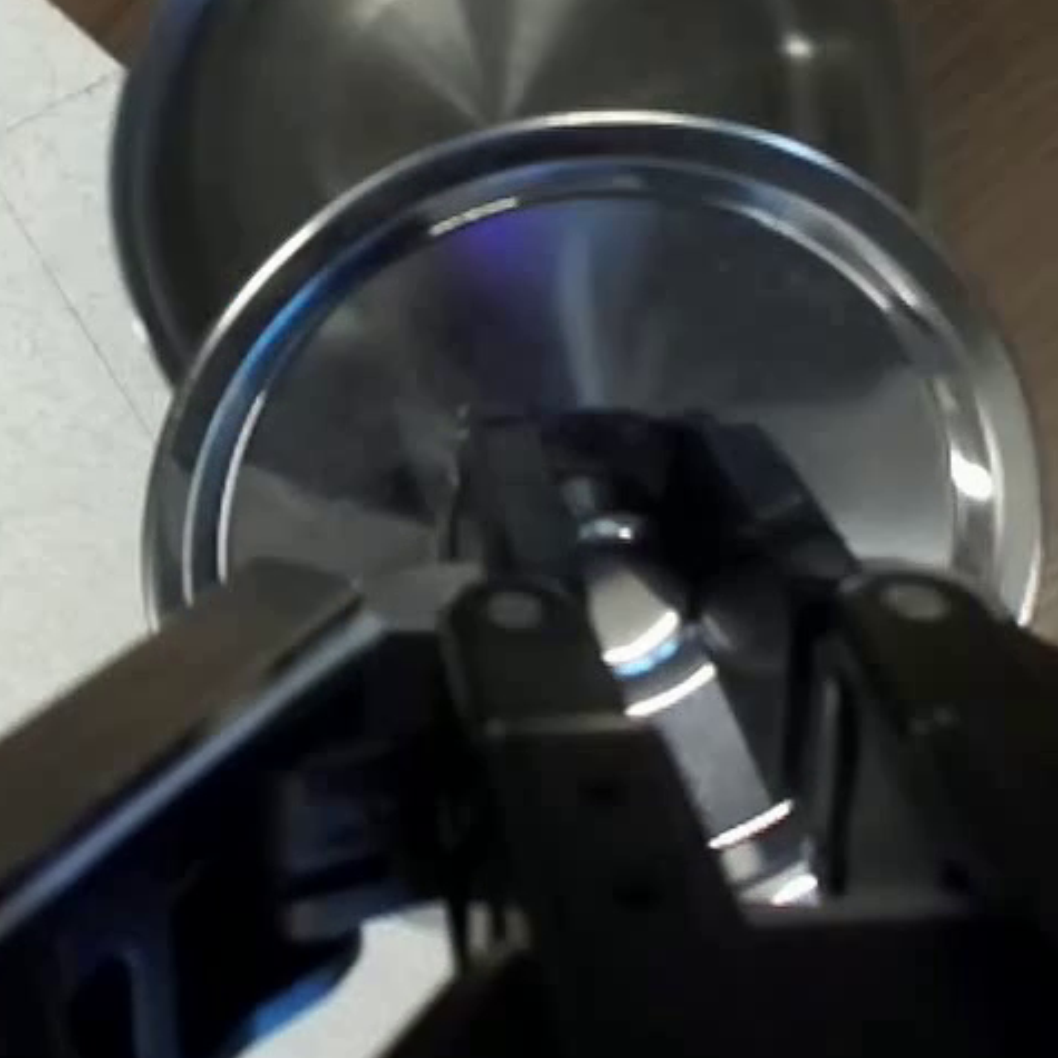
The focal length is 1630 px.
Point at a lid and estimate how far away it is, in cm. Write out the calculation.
Pixel: (624, 257)
Edges: (199, 362), (1010, 364)
Apparent span = sqrt((1010 - 199)**2 + (364 - 362)**2) = 811 px
Actual span ~ 8.7 cm
Depth = focal length * actual span / apparent span = 1630 * 8.7 / 811 = 17.5 cm
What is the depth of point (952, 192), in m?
0.224
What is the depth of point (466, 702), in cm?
11.2
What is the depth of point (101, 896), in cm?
9.9
